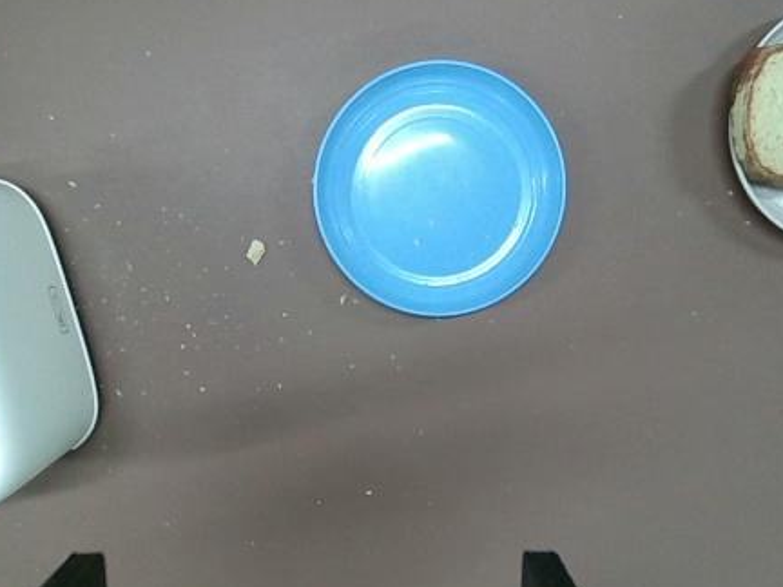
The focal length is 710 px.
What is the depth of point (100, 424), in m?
0.591
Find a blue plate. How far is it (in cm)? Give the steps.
Position in the image: (441, 162)
Edges: (439, 62), (439, 316)
Apparent span = 316 − 62 = 254 px
Real span ≈ 19.9 cm
Depth = focal length × real span / apparent span = 710 × 19.9 / 254 = 55.6 cm
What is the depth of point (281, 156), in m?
0.568
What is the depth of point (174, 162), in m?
0.567
